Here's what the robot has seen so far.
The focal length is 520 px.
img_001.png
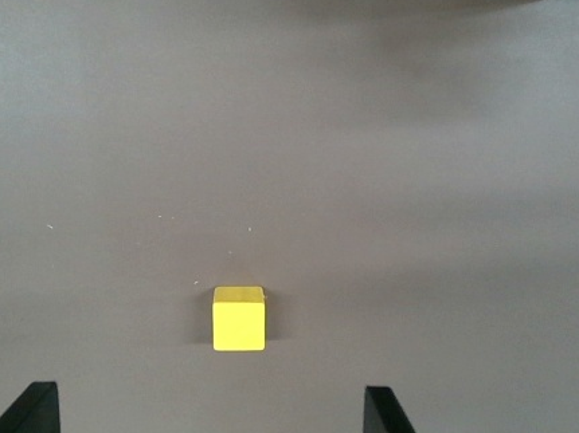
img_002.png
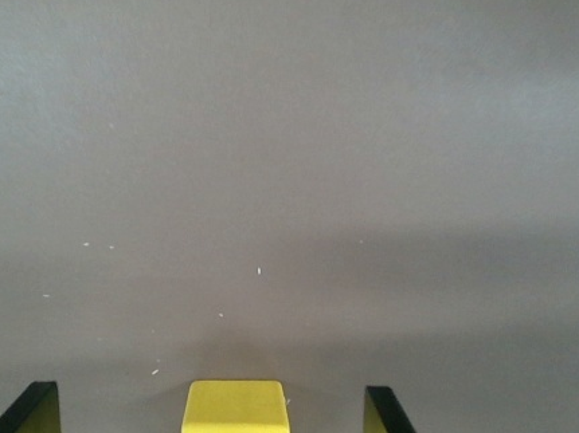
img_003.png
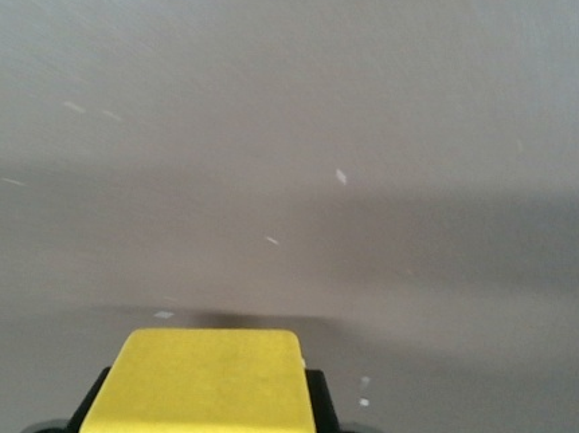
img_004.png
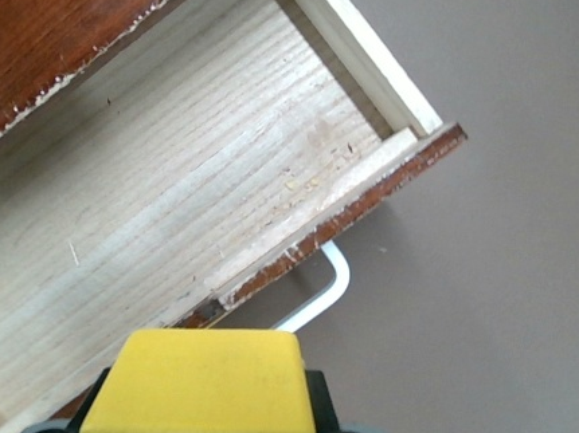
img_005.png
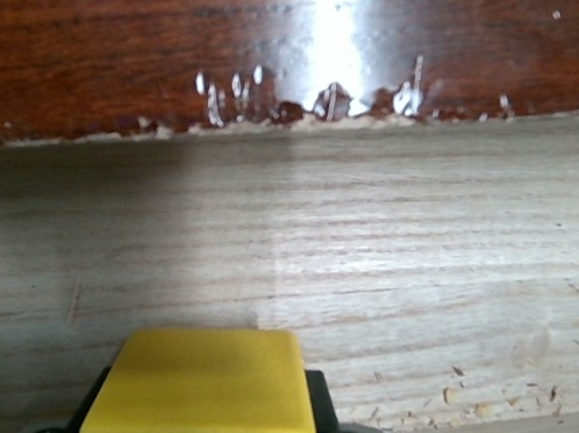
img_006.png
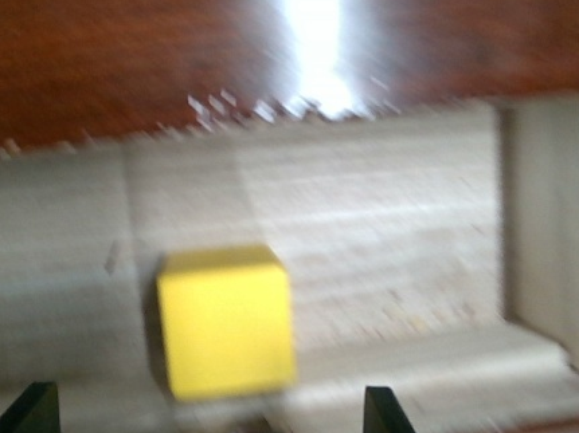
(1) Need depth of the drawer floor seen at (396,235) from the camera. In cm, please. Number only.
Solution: 26.0
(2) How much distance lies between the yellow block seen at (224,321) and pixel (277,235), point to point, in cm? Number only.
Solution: 5.8
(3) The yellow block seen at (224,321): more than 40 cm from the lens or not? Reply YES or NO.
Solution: NO
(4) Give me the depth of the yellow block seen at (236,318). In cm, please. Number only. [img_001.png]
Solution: 49.4
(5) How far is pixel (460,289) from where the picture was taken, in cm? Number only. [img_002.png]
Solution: 28.5
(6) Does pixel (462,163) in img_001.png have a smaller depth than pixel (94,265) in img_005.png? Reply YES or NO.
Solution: NO
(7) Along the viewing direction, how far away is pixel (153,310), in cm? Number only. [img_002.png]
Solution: 27.0
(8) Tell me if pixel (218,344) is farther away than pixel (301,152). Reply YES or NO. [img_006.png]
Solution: NO
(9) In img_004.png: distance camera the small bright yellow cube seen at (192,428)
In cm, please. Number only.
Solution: 10.7
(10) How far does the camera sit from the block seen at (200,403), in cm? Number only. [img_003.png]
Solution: 11.4
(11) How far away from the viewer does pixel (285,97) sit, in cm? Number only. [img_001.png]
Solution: 50.2
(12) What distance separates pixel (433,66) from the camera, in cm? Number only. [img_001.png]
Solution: 51.0
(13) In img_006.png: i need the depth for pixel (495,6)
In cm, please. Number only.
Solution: 16.5
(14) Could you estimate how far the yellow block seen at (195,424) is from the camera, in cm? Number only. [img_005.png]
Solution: 10.8
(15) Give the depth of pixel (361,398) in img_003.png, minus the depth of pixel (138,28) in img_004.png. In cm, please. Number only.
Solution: -4.3
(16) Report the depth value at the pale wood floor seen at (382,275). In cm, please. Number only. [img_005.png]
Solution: 18.8
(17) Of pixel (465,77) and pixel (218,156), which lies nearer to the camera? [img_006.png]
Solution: pixel (465,77)
